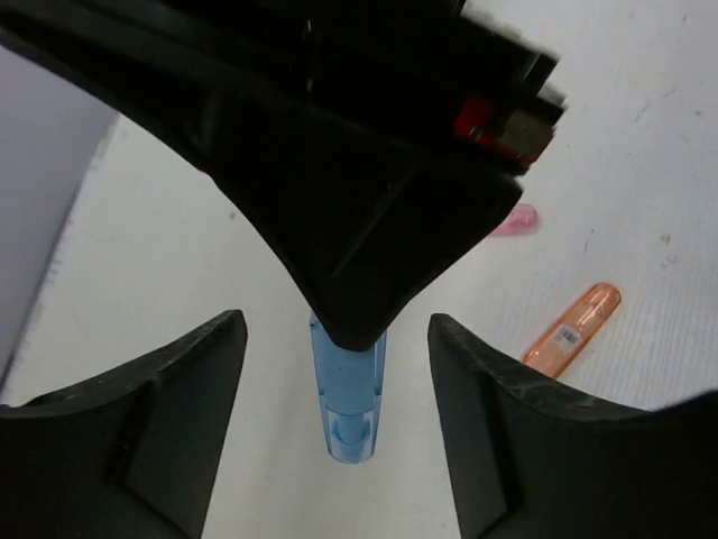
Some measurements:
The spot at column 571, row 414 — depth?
2.5 in
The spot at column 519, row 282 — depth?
13.5 in
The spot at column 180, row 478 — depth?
3.8 in
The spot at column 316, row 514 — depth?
14.2 in
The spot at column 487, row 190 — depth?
3.6 in
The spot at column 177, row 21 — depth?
2.7 in
